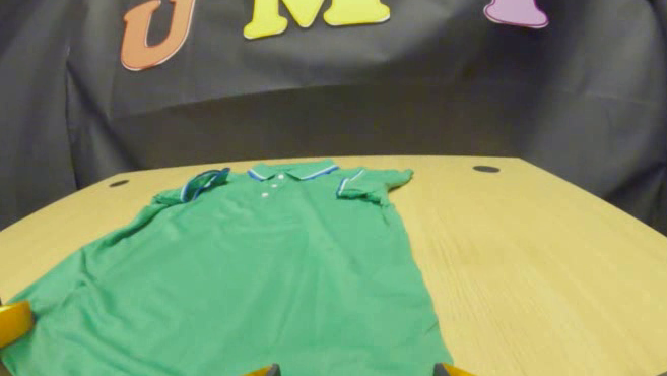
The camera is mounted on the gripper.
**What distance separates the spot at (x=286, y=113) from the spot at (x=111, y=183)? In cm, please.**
53.2cm

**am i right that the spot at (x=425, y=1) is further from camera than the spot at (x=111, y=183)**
no

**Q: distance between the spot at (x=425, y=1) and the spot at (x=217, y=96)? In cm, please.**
55.7cm

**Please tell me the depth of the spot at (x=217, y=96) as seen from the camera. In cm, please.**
75.7cm

